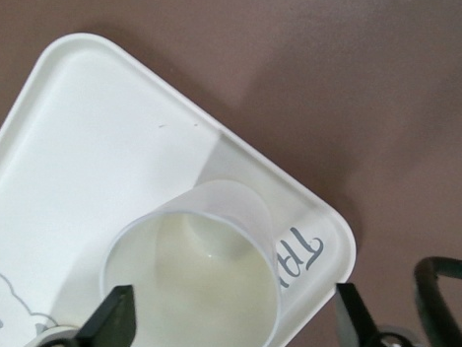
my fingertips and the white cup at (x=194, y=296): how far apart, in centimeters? About 4.9 cm.
